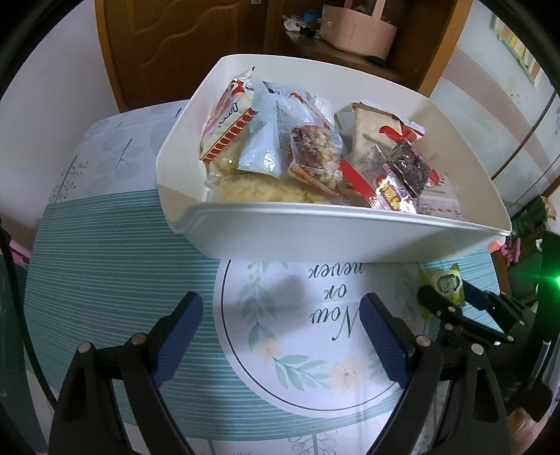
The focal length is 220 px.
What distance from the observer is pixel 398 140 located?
0.155m

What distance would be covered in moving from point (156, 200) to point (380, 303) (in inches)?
8.28

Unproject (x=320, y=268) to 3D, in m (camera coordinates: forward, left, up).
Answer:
(0.177, -0.035, -0.026)

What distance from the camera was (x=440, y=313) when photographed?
5.25 inches

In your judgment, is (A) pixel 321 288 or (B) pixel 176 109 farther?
(B) pixel 176 109

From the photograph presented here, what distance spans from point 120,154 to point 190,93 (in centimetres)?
100.3

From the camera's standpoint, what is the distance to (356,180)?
0.149 m

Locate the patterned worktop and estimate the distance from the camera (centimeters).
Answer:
(105, 252), 15.9 centimeters

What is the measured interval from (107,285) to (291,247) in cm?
16.8

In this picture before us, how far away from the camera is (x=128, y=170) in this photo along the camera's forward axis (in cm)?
20.5

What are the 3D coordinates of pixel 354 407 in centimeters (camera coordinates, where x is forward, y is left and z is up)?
(12.5, -6.1, -13.7)

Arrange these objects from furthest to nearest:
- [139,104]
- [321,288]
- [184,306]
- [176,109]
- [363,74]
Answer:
[139,104]
[176,109]
[363,74]
[321,288]
[184,306]

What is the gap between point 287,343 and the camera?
0.147m

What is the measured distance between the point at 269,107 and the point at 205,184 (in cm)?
9.0

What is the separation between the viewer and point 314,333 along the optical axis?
153 mm

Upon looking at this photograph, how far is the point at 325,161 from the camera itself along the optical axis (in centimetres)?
13.7

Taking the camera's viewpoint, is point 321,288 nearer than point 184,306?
No

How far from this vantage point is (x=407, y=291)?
0.575 feet
